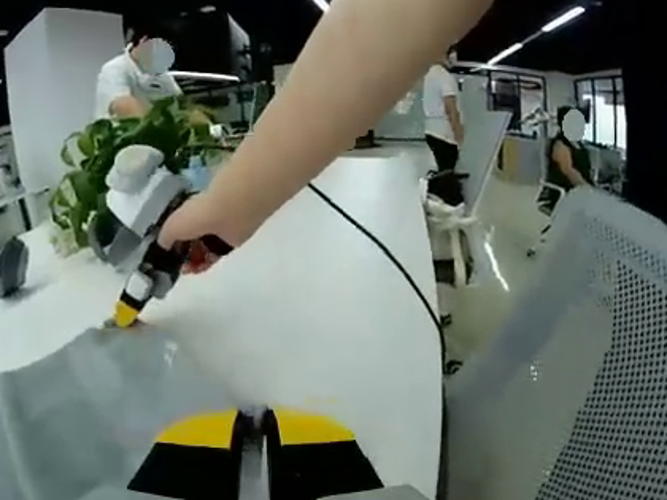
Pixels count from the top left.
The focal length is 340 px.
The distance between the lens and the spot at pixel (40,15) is 167 centimetres.
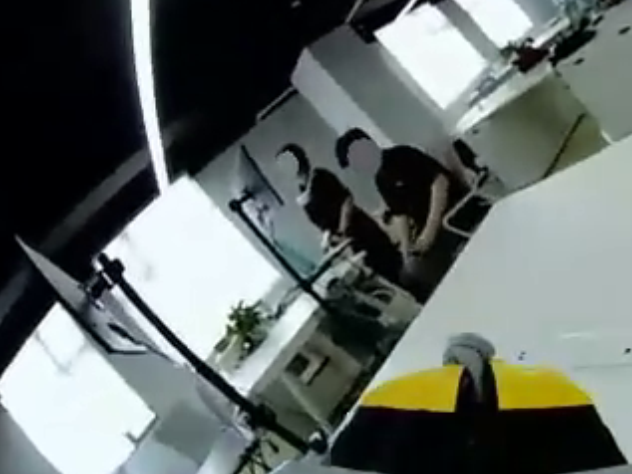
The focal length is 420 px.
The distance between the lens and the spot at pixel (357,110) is 451 centimetres.
